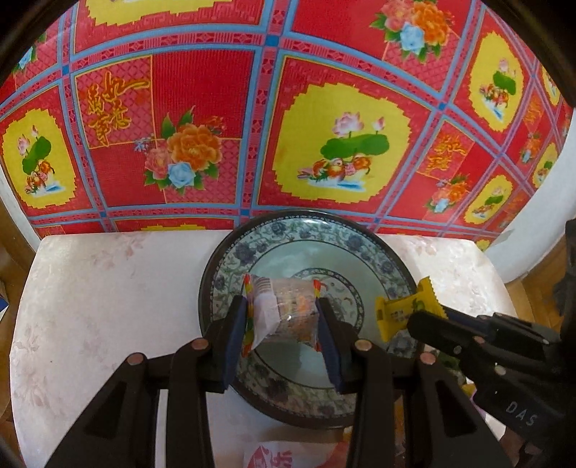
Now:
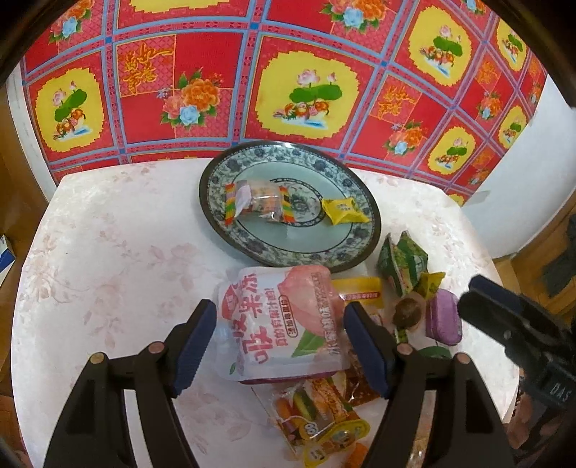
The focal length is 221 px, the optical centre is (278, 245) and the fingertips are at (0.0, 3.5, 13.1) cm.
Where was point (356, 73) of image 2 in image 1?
[409, 119]
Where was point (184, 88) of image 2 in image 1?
[170, 138]
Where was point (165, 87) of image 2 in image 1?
[143, 137]
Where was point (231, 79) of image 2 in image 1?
[238, 124]
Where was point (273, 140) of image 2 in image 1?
[296, 207]
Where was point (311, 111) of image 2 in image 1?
[347, 170]
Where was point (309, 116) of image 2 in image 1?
[344, 176]
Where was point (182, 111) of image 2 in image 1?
[171, 169]
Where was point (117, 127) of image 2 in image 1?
[92, 186]
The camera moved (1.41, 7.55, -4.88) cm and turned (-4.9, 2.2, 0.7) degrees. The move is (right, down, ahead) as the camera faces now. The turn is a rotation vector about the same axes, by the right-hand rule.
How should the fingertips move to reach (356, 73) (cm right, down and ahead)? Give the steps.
In image 1: (409, 119)
Lens distortion: too large to triangulate
Depth ~ 17.9 cm
Right of the camera ~ 8.6 cm
Down from the camera ~ -19.1 cm
Offset = (right, down, depth) - fingertips = (8.6, -19.1, 17.9) - (0.0, 3.5, 13.1) = (8.6, -22.6, 4.8) cm
Would the fingertips close on that exact spot? no
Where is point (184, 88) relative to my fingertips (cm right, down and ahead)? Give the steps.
In image 1: (170, 138)
Lens distortion: too large to triangulate
Depth ~ 17.0 cm
Right of the camera ~ -9.8 cm
Down from the camera ~ -16.2 cm
Offset = (right, down, depth) - fingertips = (-9.8, -16.2, 17.0) - (0.0, 3.5, 13.1) = (-9.8, -19.7, 3.9) cm
Would the fingertips close on that exact spot? no
